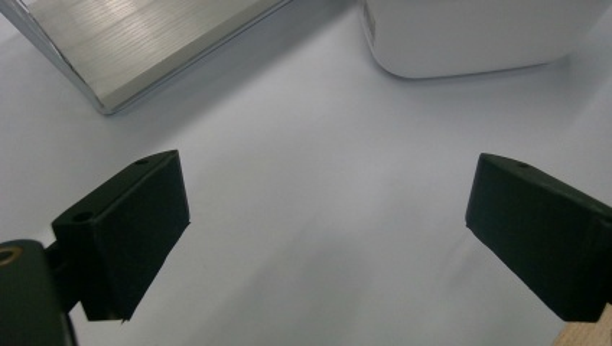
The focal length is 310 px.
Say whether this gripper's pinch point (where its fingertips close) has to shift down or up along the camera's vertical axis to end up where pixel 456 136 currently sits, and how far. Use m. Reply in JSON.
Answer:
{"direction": "up", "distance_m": 0.021}

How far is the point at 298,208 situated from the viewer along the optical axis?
0.500 ft

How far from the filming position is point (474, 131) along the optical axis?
6.47 inches

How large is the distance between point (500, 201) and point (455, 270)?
0.183ft

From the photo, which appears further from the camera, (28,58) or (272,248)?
(28,58)

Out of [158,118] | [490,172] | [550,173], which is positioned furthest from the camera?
[158,118]

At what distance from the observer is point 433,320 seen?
121 mm

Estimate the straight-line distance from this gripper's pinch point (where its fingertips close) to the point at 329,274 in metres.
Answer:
0.048

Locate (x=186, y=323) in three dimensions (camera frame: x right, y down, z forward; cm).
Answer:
(-5.0, 6.3, 13.0)

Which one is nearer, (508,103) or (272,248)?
(272,248)

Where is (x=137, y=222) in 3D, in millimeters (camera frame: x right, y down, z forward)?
(-39, 11, 72)

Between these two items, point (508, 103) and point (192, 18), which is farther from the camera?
point (192, 18)

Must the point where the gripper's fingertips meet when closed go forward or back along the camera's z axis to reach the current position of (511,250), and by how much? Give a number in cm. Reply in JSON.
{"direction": "back", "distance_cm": 2.9}

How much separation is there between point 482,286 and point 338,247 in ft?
0.197

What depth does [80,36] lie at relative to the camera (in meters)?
0.219

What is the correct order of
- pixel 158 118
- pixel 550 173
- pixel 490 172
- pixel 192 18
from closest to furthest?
pixel 490 172, pixel 550 173, pixel 158 118, pixel 192 18

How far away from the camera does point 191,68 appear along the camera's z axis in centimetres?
21.2

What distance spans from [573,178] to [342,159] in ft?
0.355

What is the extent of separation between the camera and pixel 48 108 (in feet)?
0.677

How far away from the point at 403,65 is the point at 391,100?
22 millimetres

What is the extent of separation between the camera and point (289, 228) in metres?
0.147

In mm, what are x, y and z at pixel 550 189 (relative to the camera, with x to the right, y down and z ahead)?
(55, 4, 70)

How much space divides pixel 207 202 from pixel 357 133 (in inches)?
3.44

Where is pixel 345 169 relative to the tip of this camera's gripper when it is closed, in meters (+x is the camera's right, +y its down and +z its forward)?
(0.010, -0.004, 0.049)

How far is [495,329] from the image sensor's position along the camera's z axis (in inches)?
4.62

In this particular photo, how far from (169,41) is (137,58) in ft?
0.076

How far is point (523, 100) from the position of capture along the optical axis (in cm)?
17.2
